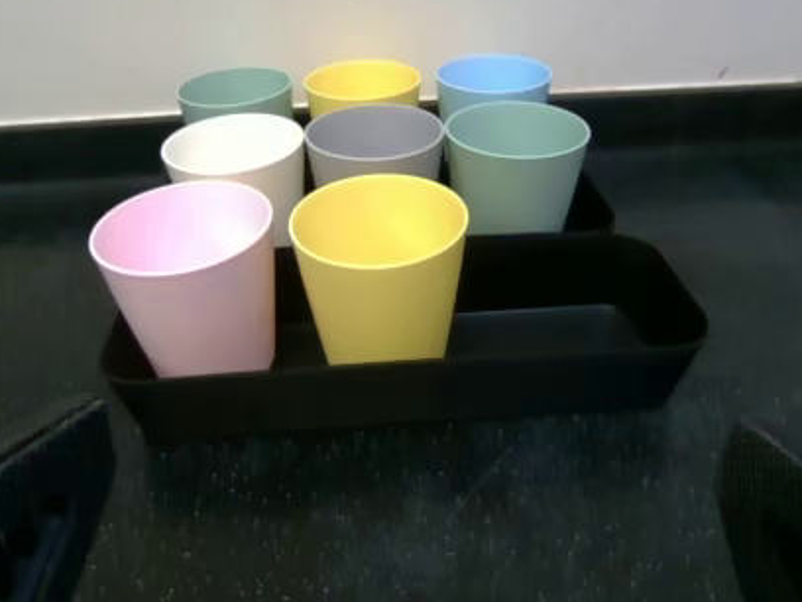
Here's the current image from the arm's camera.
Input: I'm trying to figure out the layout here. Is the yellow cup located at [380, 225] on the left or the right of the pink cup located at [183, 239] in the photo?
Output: Right
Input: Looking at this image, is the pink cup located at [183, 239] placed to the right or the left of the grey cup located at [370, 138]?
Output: Left
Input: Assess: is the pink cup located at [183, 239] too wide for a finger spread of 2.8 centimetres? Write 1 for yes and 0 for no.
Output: 1
